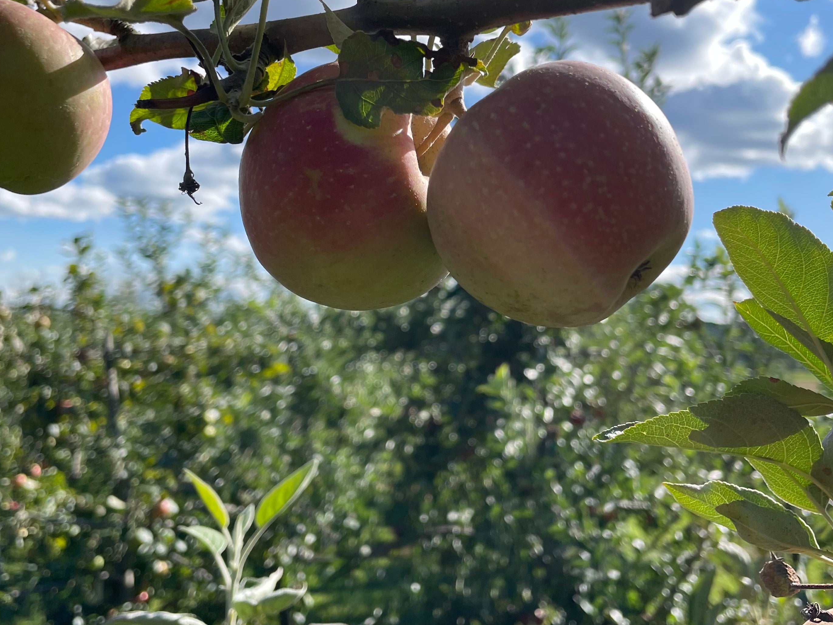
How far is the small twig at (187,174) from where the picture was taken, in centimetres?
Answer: 31.6 cm
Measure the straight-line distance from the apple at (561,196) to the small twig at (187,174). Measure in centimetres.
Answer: 11.3 cm
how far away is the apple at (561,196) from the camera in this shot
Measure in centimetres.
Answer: 28.1 cm
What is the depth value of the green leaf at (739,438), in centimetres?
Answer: 31.1 cm
